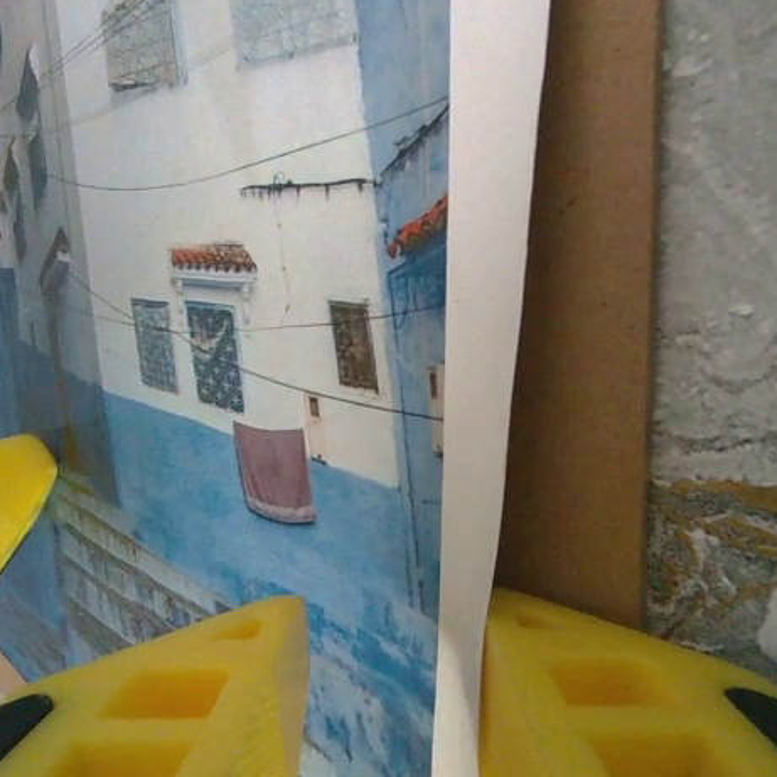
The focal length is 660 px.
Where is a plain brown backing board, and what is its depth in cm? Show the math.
Position in the image: (573, 519)
Edges: (524, 293), (652, 297)
Size in pixels = √((652 - 524)² + (297 - 293)²) = 128 px
Physical size ≈ 1.6 cm
Depth = focal length · physical size / size in pixels = 660 · 1.6 / 128 = 8.2 cm
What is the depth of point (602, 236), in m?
0.075
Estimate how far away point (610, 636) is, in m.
0.075
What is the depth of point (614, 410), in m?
0.078
